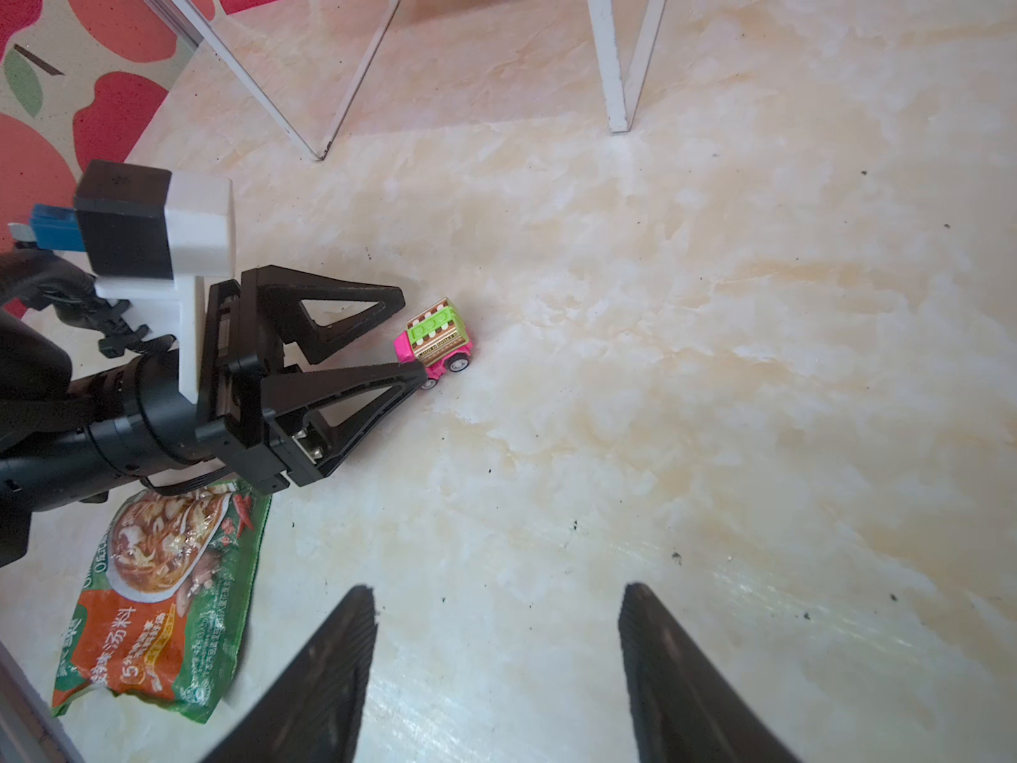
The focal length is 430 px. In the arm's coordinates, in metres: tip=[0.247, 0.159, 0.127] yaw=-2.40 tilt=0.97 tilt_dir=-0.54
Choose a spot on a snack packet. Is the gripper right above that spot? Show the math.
Snack packet: at (161, 610)
Spot straight below the gripper: (588, 592)
Gap right in the picture ≈ -0.259 m
Gap up in the picture ≈ -0.010 m
Picture right, in the arm's axes = (cos(yaw), sin(yaw)) = (cos(-2.40), sin(-2.40)) = (-0.737, -0.675)
Picture up, in the arm's axes = (-sin(yaw), cos(yaw)) = (0.675, -0.737)
Move = gap right * picture right + gap up * picture up = -0.259 * (-0.737, -0.675) + (-0.010) * (0.675, -0.737) = (0.184, 0.182) m
Goal = tip + move = (0.247, 0.159) + (0.184, 0.182) = (0.431, 0.341) m
Distance to move = sqrt(0.184^2 + 0.182^2) = 0.259 m
Lined up (within 0.02 m)? 0.259 >= 0.02, so no
